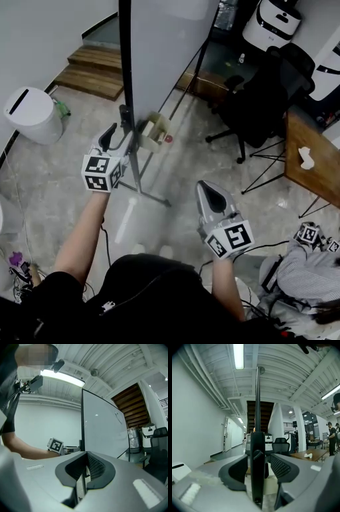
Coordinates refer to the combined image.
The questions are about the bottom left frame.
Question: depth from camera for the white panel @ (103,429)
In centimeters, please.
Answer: Close to 49.4 cm.

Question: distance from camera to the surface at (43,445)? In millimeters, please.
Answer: 1404 mm from the camera.

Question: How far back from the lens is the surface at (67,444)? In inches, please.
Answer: It's about 72.5 in away.

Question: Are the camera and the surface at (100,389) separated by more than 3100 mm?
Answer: Nope

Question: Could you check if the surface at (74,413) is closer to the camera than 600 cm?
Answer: Yep

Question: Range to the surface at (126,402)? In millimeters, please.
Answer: Depth: 1535 mm.

